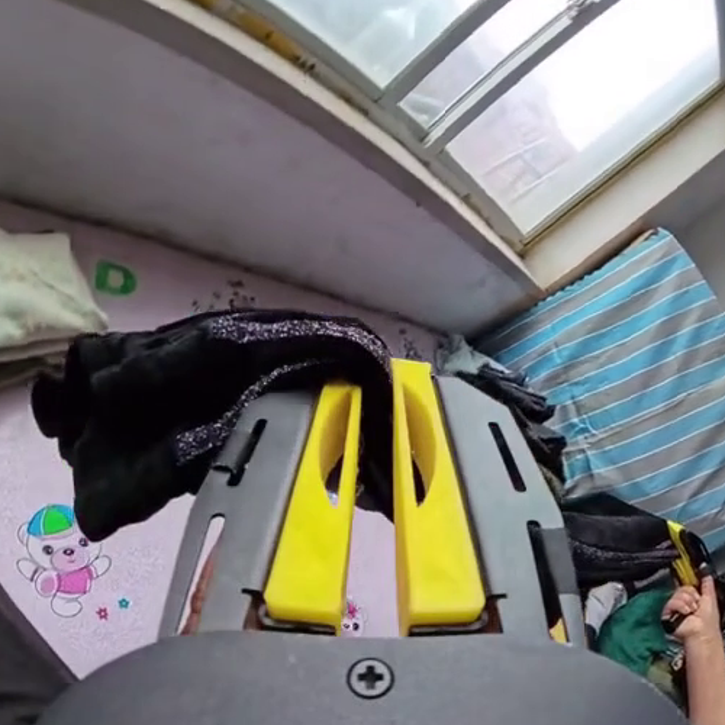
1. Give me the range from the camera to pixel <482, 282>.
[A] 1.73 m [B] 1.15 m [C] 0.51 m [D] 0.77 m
[A]
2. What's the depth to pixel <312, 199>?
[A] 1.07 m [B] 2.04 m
[A]
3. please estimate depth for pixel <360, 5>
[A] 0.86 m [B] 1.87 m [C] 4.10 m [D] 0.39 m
[A]
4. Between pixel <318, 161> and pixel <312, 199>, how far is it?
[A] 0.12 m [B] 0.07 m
[A]
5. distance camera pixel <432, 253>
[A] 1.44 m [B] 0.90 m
[A]
